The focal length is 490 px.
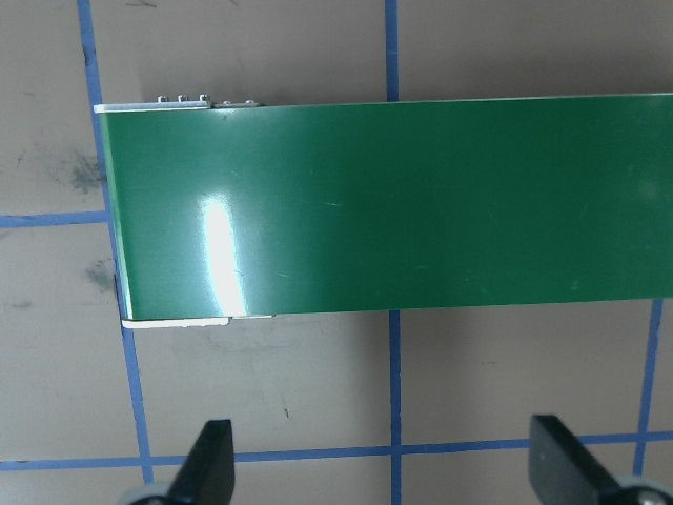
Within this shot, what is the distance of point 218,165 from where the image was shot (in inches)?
13.56

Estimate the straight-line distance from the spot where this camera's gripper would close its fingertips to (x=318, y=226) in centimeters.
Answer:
21.3

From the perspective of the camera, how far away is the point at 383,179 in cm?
35.2

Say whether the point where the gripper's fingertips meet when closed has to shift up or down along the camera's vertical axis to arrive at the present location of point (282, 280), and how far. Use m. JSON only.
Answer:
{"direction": "up", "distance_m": 0.037}

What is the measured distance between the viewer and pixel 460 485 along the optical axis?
1.578 ft

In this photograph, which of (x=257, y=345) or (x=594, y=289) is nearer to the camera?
(x=594, y=289)

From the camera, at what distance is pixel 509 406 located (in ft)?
1.523

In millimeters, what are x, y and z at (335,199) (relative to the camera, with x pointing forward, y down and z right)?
(353, -38, -4)

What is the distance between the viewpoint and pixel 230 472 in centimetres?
14.3

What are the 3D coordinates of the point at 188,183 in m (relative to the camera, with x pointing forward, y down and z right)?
(0.346, -0.048, -0.108)

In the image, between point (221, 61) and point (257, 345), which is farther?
point (257, 345)

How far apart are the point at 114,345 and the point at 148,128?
8.41 inches

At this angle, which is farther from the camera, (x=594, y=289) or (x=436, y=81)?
(x=436, y=81)

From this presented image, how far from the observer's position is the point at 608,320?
0.448 meters

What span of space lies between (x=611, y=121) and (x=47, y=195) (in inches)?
17.72

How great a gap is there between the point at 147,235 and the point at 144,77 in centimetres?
13.7

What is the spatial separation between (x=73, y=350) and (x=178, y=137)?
0.238m

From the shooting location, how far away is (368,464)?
0.474m

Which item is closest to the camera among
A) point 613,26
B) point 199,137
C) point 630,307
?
point 199,137

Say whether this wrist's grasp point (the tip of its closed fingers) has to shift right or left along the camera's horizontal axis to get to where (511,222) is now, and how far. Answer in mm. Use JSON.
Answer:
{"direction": "right", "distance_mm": 115}

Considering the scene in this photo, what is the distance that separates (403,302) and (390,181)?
3.61 inches

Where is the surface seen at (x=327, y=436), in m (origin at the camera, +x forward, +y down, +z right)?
(0.466, 0.177, -0.013)

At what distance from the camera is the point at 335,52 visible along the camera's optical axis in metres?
0.393

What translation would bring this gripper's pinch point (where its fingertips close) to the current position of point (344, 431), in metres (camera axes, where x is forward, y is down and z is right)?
(0.305, 0.114, -0.009)

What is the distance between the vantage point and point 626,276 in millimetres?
372

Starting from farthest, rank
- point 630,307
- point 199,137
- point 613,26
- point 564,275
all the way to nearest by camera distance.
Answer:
1. point 630,307
2. point 613,26
3. point 564,275
4. point 199,137

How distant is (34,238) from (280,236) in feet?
0.753
